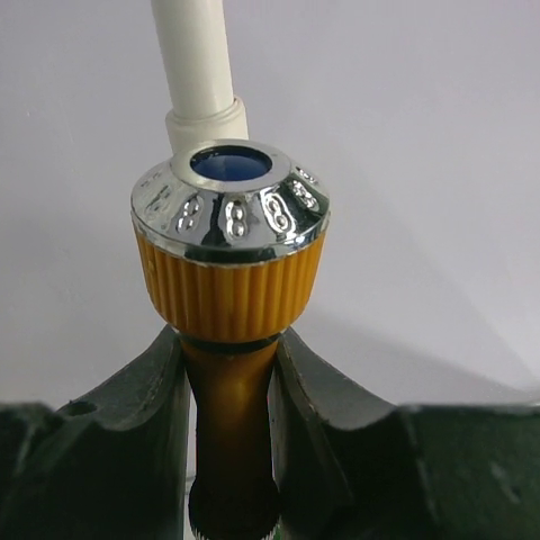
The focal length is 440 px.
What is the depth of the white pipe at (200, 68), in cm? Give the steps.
Real size: about 2.3 cm
Opposite edges: (167, 75), (229, 63)
Size in the image = sqrt((229 - 167)^2 + (75 - 63)^2) = 63 px
Distance from the camera = focal length * real size / size in the image = 440 * 2.3 / 63 = 16.1 cm
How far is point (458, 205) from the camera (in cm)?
59.9
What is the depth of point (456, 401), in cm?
73.5
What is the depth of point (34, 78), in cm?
48.5
